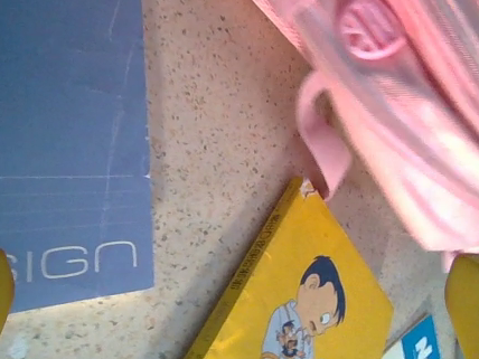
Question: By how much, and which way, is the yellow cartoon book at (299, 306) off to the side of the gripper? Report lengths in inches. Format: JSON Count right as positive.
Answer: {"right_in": 1.8}

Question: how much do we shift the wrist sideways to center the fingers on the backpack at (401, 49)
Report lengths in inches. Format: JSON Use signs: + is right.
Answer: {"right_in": 3.5}

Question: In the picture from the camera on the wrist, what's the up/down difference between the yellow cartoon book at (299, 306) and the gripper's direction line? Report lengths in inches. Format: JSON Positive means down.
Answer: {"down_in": 6.3}

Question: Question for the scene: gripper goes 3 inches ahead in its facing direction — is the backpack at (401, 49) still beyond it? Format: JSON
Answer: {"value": true}

